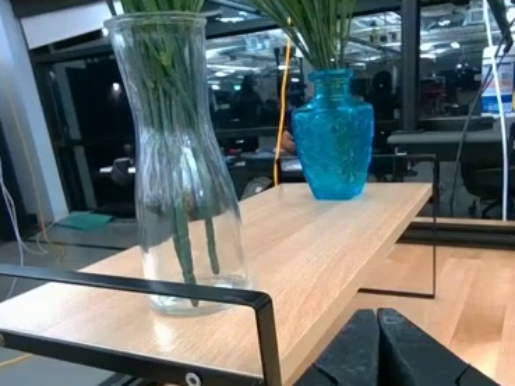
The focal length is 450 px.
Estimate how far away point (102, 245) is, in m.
3.756
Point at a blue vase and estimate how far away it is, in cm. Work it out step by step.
Location: (334, 121)
Edge pixels: (295, 135), (373, 135)
Apparent size = 373 − 295 = 78 px
Physical size ≈ 8.2 cm
Depth = focal length × physical size / apparent size = 450 × 8.2 / 78 = 47.3 cm
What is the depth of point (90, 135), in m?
4.237
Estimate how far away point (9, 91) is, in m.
3.757
